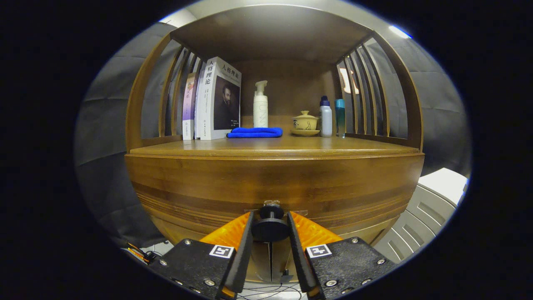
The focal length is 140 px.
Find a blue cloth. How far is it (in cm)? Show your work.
Location: (241, 132)
Edges: (228, 133), (282, 132)
Size in the image = sqrt((282 - 228)**2 + (133 - 132)**2) = 54 px
Actual size ~ 13.7 cm
Distance from the camera = focal length * actual size / size in the image = 140 * 13.7 / 54 = 35.5 cm
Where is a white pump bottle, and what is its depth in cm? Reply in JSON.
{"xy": [260, 98], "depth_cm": 35.9}
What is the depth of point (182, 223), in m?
0.152
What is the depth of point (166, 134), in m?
0.270
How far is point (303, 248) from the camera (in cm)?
6.9
